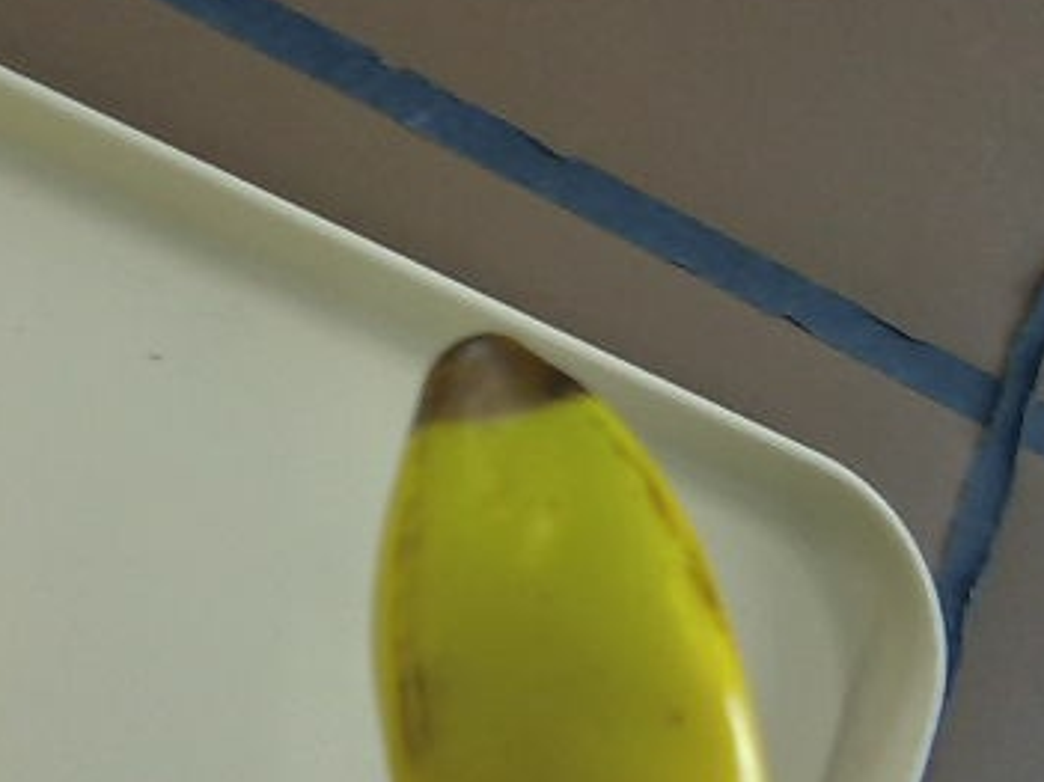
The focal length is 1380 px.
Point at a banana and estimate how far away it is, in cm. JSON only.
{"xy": [575, 753], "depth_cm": 10.5}
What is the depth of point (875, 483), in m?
0.256
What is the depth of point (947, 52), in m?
0.274
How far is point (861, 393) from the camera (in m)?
0.258
